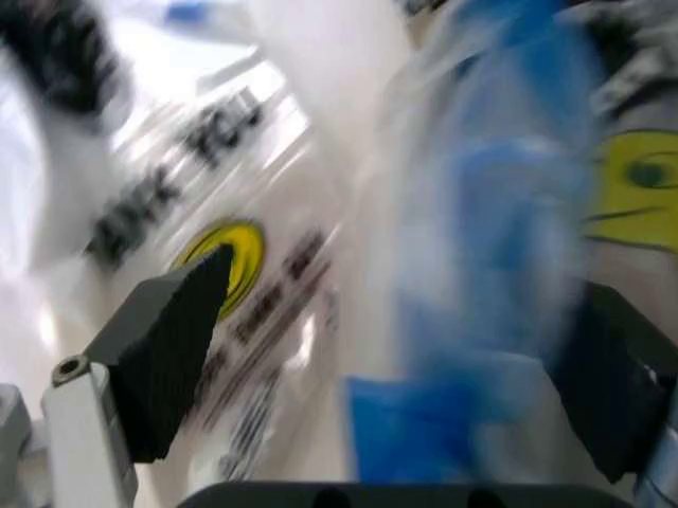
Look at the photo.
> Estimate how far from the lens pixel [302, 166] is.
About 40.4 centimeters.
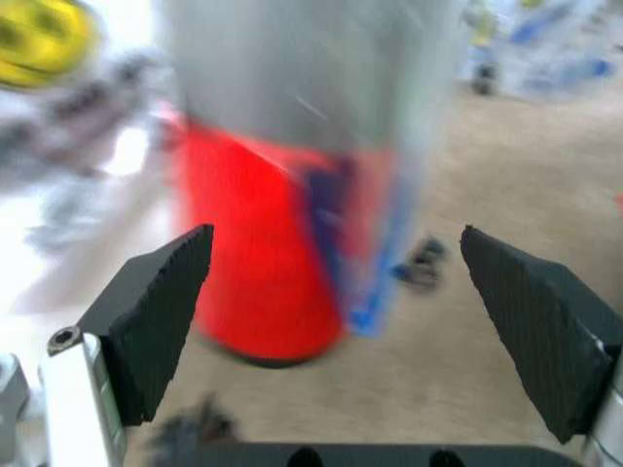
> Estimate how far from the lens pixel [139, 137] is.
About 41.2 centimeters.
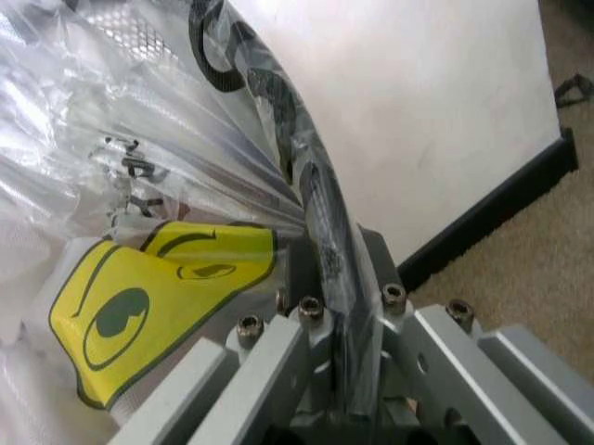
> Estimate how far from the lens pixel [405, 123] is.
About 40.1 centimeters.
